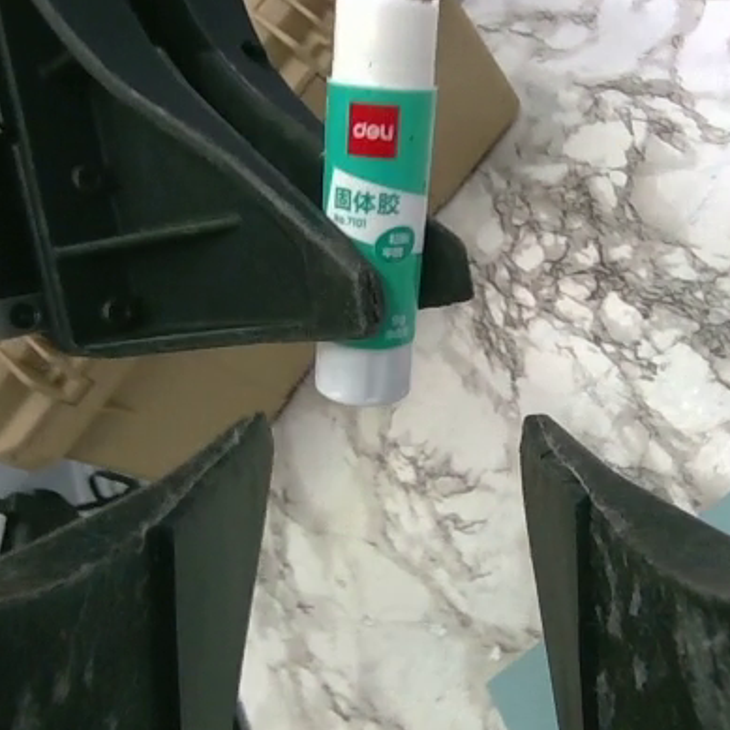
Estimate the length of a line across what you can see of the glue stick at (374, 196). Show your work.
Real size ≈ 1.8 cm
Edges: (325, 193), (426, 200)
Size in the image = sqrt((426 - 325)^2 + (200 - 193)^2) = 101 px
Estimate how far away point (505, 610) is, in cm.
42.6
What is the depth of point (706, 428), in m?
0.405
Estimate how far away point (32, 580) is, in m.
0.071
